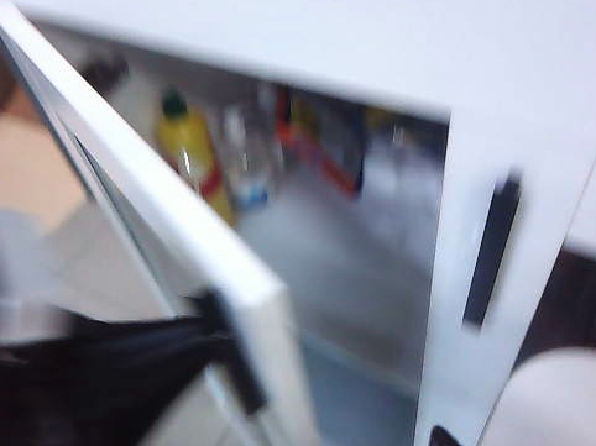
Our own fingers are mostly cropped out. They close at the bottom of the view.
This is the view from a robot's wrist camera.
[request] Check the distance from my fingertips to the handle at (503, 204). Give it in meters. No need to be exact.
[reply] Roughly 0.24 m.
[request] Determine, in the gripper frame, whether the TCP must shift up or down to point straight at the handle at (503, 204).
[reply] Down.
